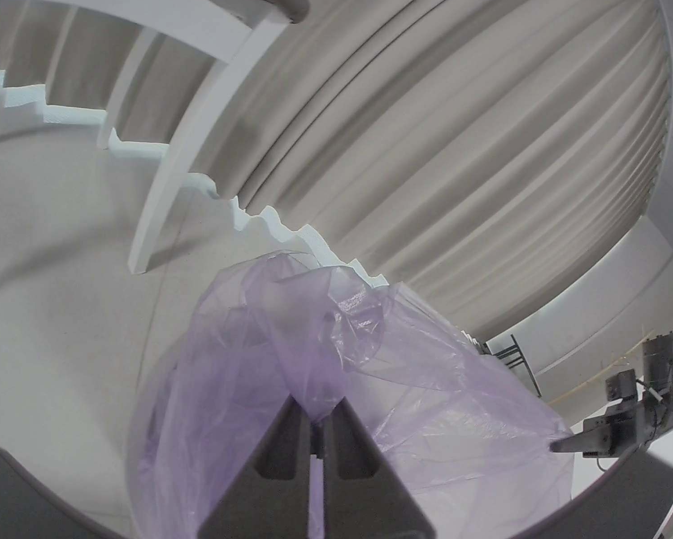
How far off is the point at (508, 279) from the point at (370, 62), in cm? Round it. 154 cm
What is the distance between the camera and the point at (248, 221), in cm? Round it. 66 cm
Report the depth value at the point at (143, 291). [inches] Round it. 12 in
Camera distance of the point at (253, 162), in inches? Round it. 21 in
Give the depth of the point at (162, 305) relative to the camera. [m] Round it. 0.33 m
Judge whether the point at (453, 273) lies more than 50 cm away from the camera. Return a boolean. true
